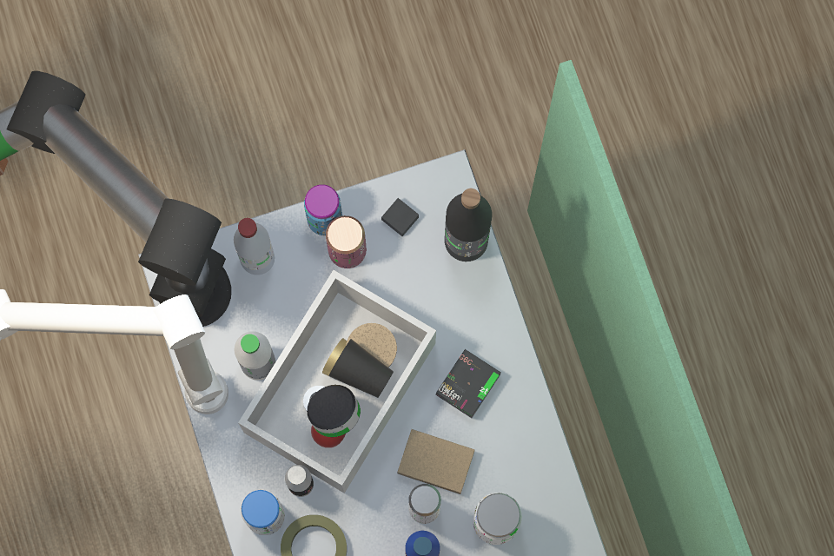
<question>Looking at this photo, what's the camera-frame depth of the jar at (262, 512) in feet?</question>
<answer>11.2 feet.</answer>
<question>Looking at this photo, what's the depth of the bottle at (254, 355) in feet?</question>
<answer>11.3 feet.</answer>
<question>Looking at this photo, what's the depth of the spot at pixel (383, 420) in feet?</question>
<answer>11.4 feet.</answer>
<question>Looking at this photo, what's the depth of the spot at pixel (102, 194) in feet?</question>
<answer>10.8 feet.</answer>
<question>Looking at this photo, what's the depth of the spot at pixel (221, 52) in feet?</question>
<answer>14.5 feet.</answer>
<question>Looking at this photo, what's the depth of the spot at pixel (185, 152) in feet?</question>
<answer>14.4 feet.</answer>
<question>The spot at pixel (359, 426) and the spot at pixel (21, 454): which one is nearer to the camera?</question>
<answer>The spot at pixel (359, 426).</answer>
